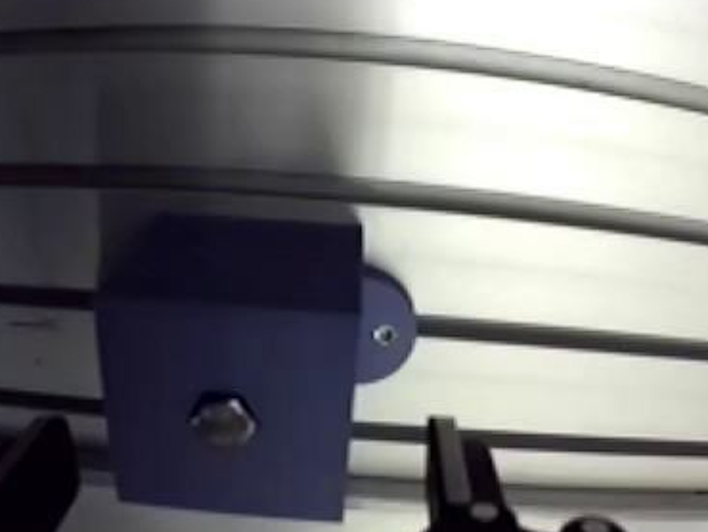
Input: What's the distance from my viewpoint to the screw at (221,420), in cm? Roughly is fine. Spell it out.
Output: Twenty-one centimetres
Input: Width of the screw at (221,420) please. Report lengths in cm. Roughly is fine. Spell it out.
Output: Two centimetres
